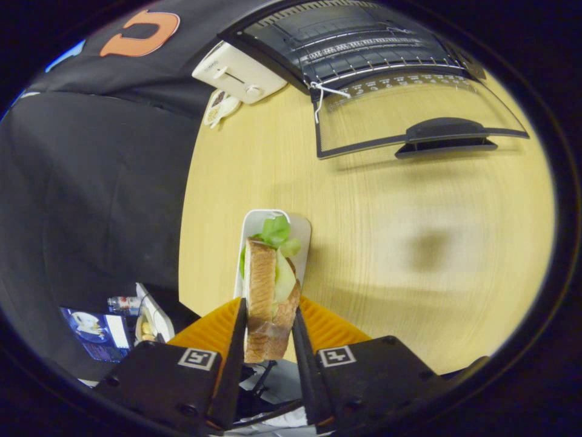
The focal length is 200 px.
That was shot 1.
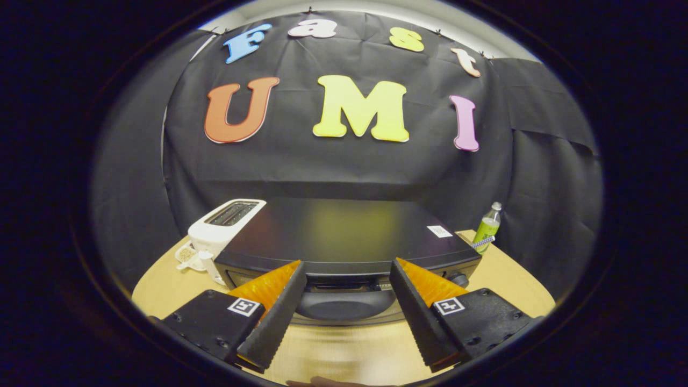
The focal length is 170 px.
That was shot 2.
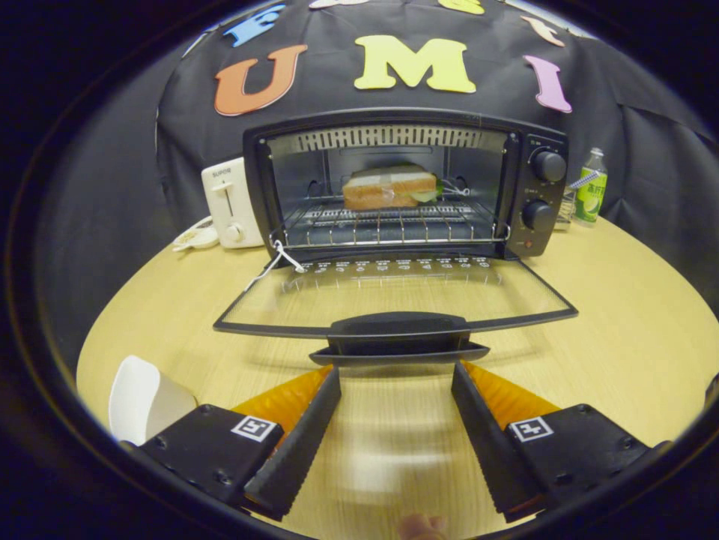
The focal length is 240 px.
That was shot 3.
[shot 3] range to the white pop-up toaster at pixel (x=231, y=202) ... 12.7 in
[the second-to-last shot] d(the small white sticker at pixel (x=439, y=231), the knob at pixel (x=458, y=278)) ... 3.8 in
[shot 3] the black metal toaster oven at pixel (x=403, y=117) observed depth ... 7.0 in
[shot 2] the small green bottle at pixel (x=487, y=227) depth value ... 14.3 in
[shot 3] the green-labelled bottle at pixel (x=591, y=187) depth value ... 11.1 in
